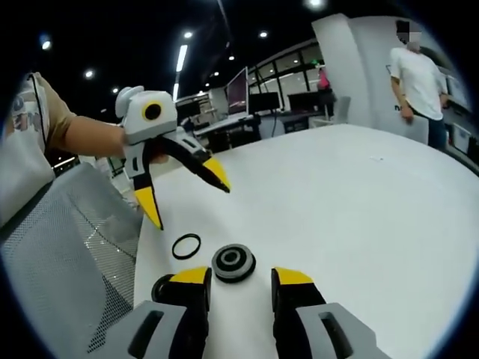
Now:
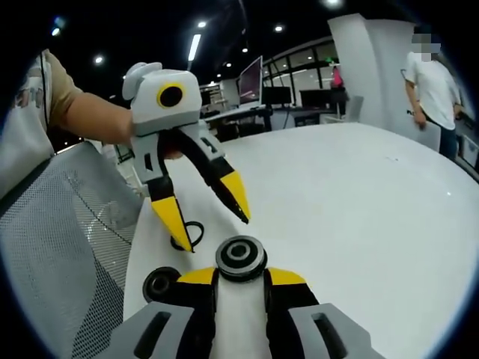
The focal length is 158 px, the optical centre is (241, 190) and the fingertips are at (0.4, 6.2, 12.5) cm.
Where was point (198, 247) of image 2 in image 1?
[196, 256]
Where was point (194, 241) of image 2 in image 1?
[192, 252]
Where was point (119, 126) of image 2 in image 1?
[113, 140]
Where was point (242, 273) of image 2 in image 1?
[234, 276]
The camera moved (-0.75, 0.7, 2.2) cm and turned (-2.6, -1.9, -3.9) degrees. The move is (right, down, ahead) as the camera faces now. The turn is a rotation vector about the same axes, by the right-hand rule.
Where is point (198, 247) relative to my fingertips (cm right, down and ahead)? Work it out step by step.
In image 1: (196, 256)
Lens distortion: small
Without the rotation = (196, 256) rotated by (2.6, 1.9, 3.9) degrees = (198, 244)
Disparity in y = 244 − 247 = -3 px, too small to triangulate
Depth ≈ 15.8 cm
Right of the camera ≈ -4.6 cm
Down from the camera ≈ 6.1 cm
Offset = (right, down, depth) − fingertips = (-4.6, 6.1, 15.8) − (0.4, 6.2, 12.5) = (-5.0, -0.1, 3.3) cm
Between the fingers? no
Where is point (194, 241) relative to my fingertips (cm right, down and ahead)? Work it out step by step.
In image 1: (192, 252)
Lens distortion: small
Without the rotation = (192, 252) rotated by (2.6, 1.9, 3.9) degrees = (195, 240)
Disparity in x = 195 − 194 = 1 px, too small to triangulate
Depth ≈ 16.4 cm
Right of the camera ≈ -5.1 cm
Down from the camera ≈ 5.8 cm
Offset = (right, down, depth) − fingertips = (-5.1, 5.8, 16.4) − (0.4, 6.2, 12.5) = (-5.5, -0.4, 3.9) cm
Between the fingers? no
